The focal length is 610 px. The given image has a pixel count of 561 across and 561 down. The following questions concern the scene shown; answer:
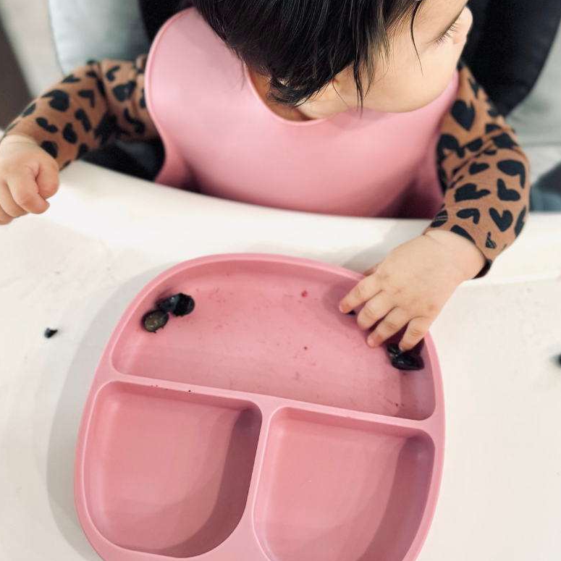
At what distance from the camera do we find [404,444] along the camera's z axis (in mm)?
476

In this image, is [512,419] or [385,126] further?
[385,126]

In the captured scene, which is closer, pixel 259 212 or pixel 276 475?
pixel 276 475

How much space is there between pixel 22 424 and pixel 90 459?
0.07m

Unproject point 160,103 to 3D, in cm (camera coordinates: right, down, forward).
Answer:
(-12, -18, 63)

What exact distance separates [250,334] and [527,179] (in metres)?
0.31

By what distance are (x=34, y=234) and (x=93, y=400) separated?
19 cm

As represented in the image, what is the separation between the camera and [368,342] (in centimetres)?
51

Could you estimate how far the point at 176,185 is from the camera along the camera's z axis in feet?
2.33

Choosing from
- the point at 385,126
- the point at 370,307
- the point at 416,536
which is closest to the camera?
the point at 416,536

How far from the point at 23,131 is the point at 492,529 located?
0.54m

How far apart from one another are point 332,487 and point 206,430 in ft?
0.35

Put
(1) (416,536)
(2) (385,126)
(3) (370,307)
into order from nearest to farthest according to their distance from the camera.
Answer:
(1) (416,536)
(3) (370,307)
(2) (385,126)

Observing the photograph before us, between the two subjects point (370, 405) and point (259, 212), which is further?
point (259, 212)

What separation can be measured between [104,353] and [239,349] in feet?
0.35

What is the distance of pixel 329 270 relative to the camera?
531mm

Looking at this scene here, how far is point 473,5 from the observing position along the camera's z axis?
63 cm

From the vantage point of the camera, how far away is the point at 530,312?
0.54m

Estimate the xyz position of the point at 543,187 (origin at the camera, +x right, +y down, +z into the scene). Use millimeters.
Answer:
(574, -202, 1296)

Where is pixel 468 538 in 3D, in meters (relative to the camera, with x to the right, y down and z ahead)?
(0.14, 0.19, 0.45)

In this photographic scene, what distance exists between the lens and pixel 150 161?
787 millimetres

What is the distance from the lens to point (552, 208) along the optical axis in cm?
92

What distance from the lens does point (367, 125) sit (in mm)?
602
